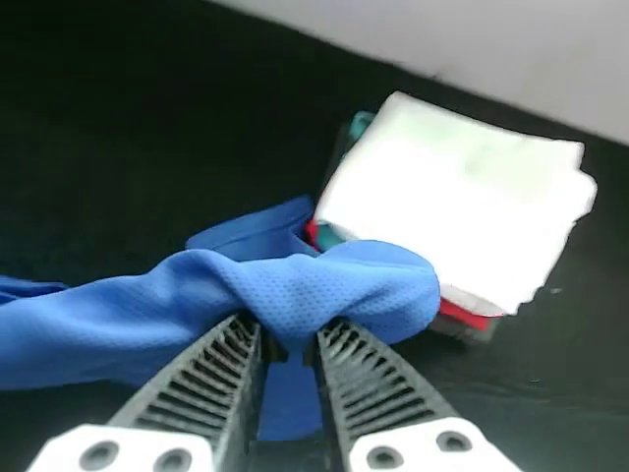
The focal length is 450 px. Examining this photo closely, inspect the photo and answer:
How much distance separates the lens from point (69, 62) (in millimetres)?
389

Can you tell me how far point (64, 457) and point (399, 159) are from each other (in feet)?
1.00

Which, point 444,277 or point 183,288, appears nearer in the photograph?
point 183,288

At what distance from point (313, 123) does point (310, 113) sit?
0.43 inches

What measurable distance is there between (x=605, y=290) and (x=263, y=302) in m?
0.42

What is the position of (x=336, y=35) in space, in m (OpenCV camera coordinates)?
(0.027, -0.190, 0.446)

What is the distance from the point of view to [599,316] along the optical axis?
40.6cm

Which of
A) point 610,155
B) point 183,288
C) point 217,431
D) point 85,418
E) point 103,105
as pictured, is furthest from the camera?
point 610,155

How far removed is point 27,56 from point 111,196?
15.3 centimetres

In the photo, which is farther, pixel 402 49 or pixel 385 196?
pixel 402 49

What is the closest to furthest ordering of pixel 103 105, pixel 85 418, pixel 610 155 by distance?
pixel 85 418, pixel 103 105, pixel 610 155

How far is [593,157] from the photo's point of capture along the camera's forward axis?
48.7 centimetres

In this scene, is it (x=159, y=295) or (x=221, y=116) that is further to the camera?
(x=221, y=116)

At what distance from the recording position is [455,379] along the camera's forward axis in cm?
35.1

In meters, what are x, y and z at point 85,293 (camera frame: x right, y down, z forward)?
(-0.067, 0.020, 0.135)

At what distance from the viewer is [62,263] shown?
32.1 cm

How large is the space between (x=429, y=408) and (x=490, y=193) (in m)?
0.27

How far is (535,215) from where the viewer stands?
1.046 ft

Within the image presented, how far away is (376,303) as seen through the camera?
0.12m

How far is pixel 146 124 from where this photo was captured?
1.253ft

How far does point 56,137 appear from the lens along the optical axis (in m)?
0.36

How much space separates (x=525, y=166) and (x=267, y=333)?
0.29 meters

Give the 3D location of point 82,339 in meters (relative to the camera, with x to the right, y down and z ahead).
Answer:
(-0.065, 0.032, 0.129)
